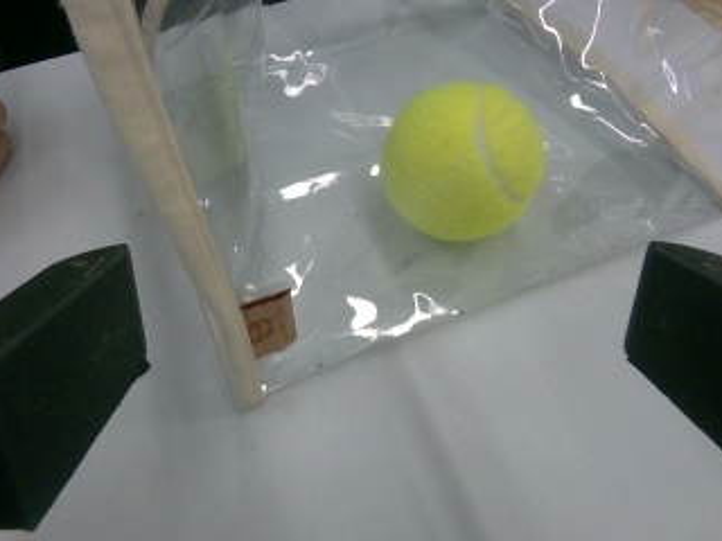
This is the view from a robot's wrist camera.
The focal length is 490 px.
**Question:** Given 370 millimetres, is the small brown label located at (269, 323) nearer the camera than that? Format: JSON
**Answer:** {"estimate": true}

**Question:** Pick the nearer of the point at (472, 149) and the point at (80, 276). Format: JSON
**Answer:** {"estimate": "point at (80, 276)"}

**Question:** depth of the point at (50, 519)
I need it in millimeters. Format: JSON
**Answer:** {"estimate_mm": 172}

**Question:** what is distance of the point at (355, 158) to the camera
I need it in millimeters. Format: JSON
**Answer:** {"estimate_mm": 268}

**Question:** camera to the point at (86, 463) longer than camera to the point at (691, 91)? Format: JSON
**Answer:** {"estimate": false}

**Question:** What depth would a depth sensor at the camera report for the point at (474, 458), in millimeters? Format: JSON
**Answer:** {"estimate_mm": 183}

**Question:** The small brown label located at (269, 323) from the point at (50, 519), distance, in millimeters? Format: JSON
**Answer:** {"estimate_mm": 109}

